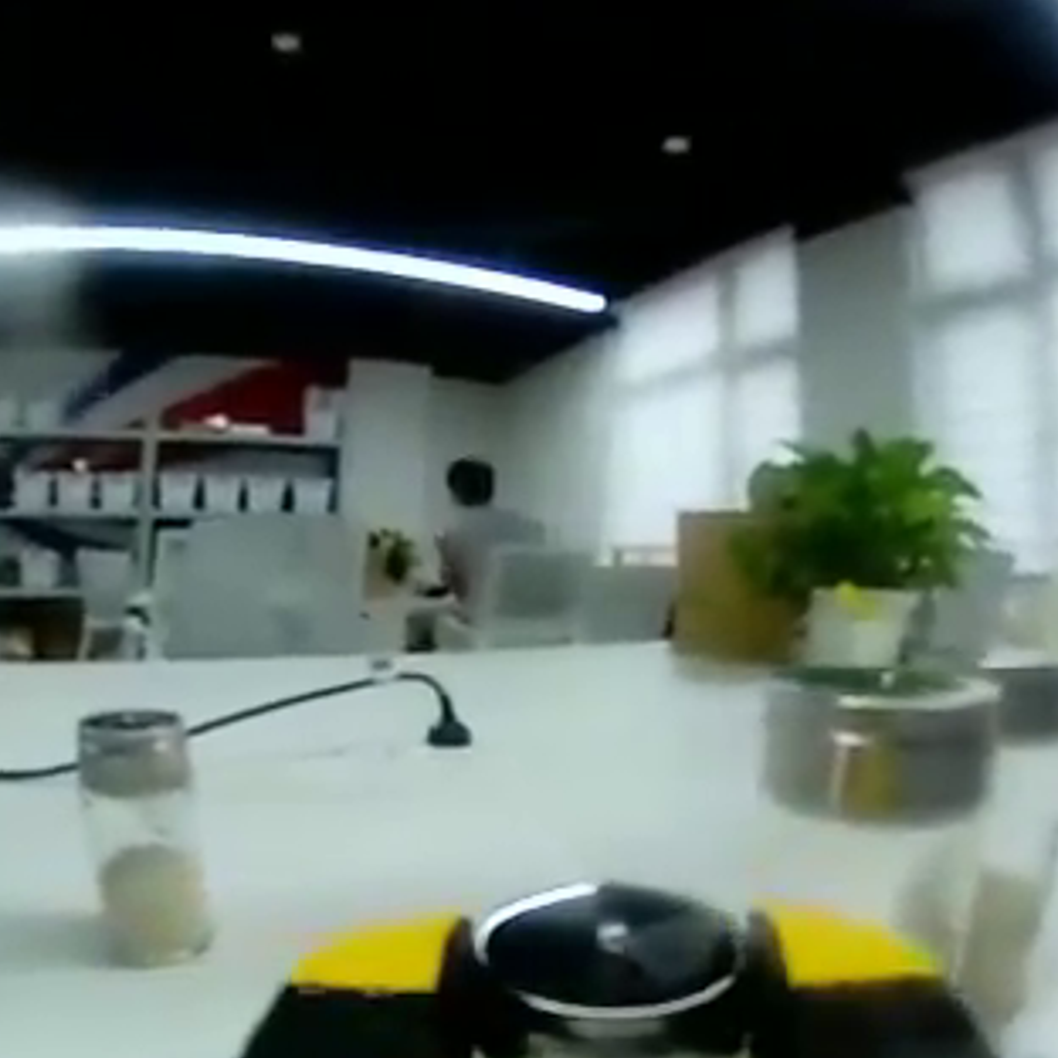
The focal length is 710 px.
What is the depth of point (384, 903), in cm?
28.4
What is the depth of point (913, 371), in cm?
265.3
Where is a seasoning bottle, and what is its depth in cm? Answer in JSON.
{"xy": [133, 751], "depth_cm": 20.1}
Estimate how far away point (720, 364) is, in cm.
366.7
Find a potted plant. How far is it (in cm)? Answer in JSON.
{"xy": [863, 527], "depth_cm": 95.7}
